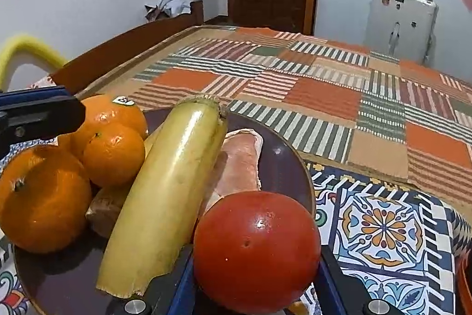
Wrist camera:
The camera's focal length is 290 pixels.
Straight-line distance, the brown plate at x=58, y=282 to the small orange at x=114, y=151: 8 cm.
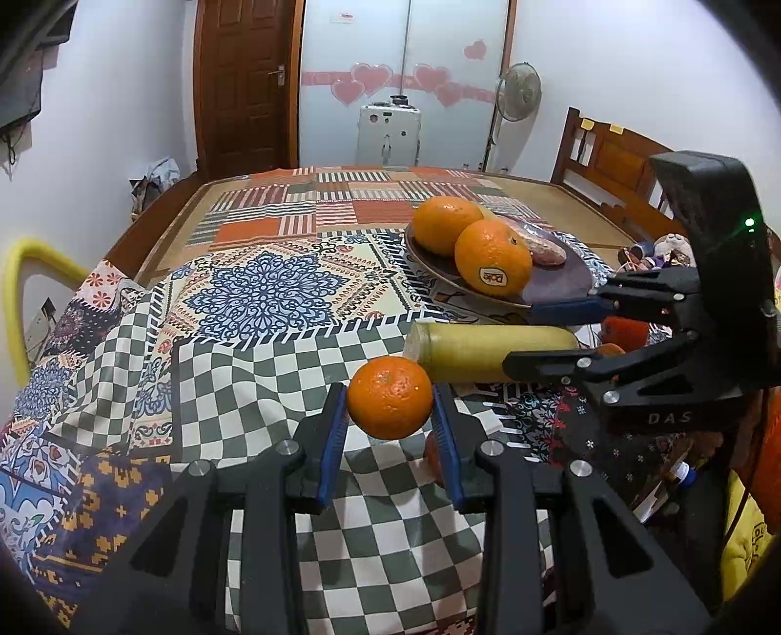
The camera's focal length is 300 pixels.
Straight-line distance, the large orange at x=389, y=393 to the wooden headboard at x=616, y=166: 166 cm.
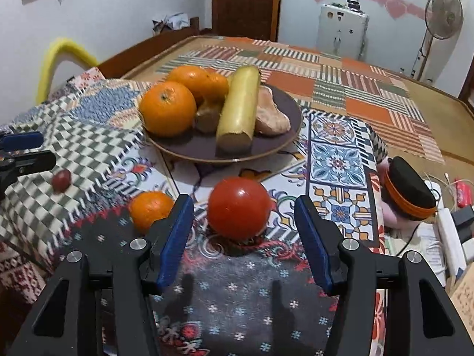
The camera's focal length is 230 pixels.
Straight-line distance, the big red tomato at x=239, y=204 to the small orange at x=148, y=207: 7 cm.
